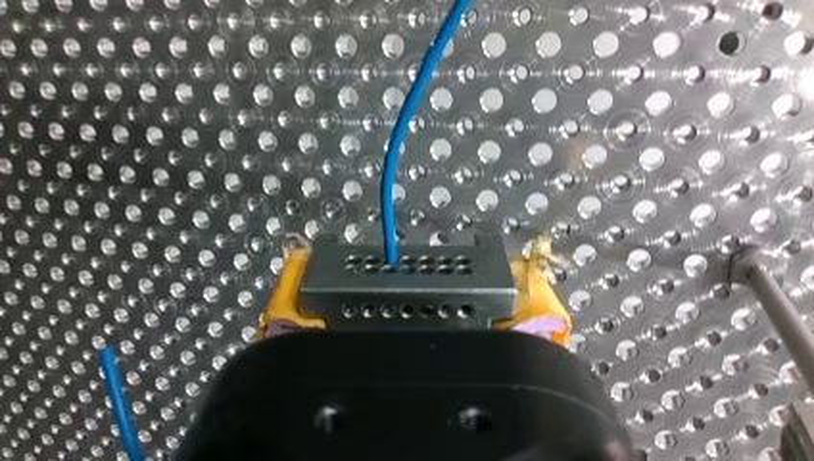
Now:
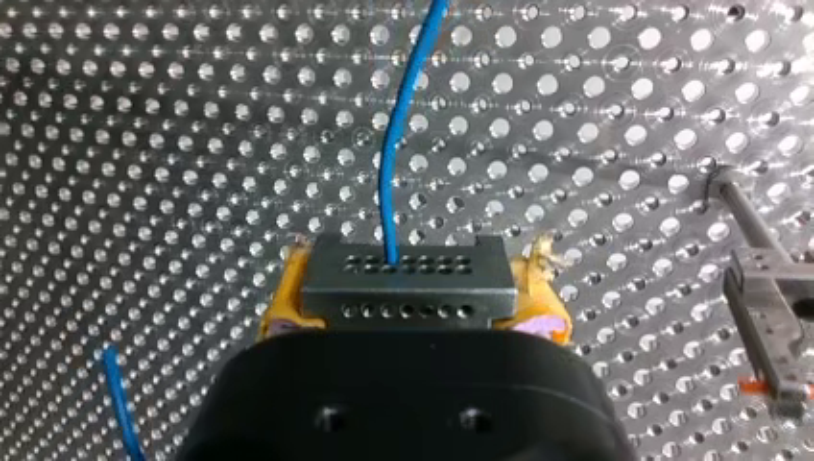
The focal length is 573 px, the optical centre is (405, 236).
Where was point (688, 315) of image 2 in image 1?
[710, 411]
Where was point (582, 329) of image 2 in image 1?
hidden
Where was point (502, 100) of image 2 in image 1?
[488, 170]
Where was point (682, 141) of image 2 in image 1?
[699, 215]
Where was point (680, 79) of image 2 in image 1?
[695, 148]
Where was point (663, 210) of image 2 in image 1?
[678, 294]
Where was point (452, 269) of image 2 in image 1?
on the gripper
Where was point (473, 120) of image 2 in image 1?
[456, 191]
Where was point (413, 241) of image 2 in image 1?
hidden
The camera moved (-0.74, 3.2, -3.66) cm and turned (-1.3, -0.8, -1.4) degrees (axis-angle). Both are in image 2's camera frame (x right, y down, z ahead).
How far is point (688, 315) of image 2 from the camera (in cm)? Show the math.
Match in image 1: (710, 411)
Lens distortion: small
Corrected for the turn = (710, 411) rotated by (1.3, 0.8, 1.4) degrees = (714, 406)
Parallax in y = 406 - 315 = 91 px
Pixels from centre = 406 - 236 = 170 px
Depth = (focal length × move down - pixels from centre × move ahead) / parallax = (573 × 3.2 - 170 × (-3.66)) / 91 = (1833.6 - (-622.2)) / 91 = 2455.8 / 91 = 27.0 cm
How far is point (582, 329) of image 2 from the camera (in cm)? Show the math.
Match in image 1: hidden, so can't triangulate
Depth by eye ≈ 29.3 cm
